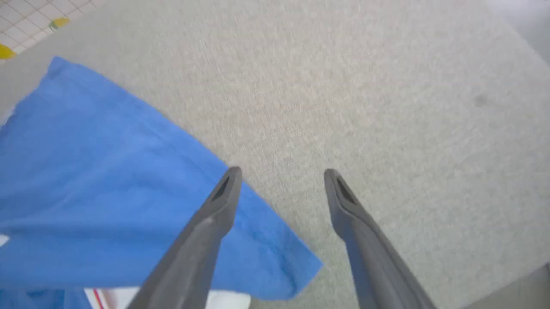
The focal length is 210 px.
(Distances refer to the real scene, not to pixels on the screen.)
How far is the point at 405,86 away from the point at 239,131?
13.7 centimetres

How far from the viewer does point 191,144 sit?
0.561ft

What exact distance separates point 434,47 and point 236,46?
6.81 inches

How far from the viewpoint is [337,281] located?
14.2cm

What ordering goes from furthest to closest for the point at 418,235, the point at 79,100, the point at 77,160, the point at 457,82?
the point at 79,100 > the point at 77,160 > the point at 457,82 > the point at 418,235

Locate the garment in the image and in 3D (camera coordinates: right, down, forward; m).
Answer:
[107,184], at (-0.138, 0.025, 0.171)

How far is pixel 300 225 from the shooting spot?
149 mm

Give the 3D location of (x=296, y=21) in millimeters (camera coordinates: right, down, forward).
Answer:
(21, -128, 201)

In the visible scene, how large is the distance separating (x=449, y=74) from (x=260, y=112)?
155 millimetres

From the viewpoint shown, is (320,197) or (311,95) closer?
(320,197)

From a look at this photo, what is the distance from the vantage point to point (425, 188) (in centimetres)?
14.5

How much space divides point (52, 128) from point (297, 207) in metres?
0.258

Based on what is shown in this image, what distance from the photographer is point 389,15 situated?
0.192 m

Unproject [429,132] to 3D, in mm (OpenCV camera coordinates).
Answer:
(114, -16, 154)

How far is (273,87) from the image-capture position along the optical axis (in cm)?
17.9

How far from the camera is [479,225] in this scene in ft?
0.447

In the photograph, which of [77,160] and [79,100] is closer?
[77,160]

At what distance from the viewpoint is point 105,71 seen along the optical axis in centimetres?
22.1
